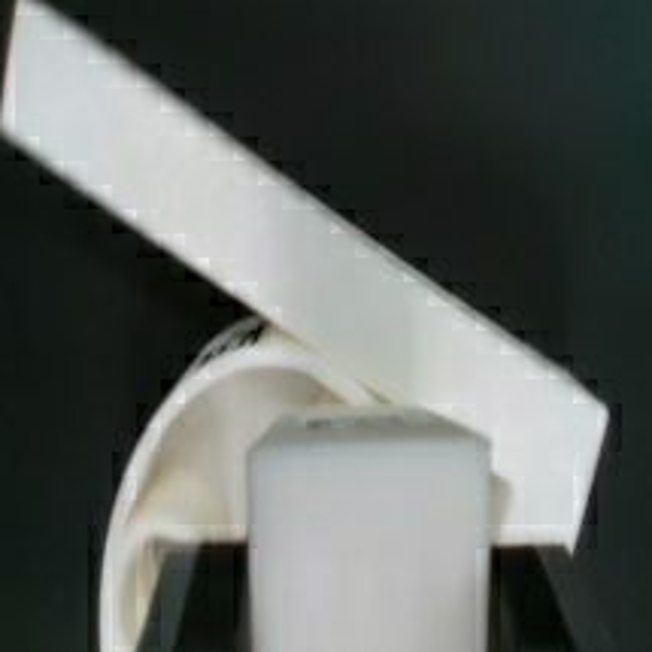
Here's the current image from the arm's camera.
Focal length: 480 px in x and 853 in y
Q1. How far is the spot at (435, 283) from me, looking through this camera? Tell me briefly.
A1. Maybe 157 mm.

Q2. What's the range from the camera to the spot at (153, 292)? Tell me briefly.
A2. Around 163 mm.

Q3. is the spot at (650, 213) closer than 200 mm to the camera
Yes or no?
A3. Yes

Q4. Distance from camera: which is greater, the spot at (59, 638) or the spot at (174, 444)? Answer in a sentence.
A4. The spot at (59, 638) is deeper.

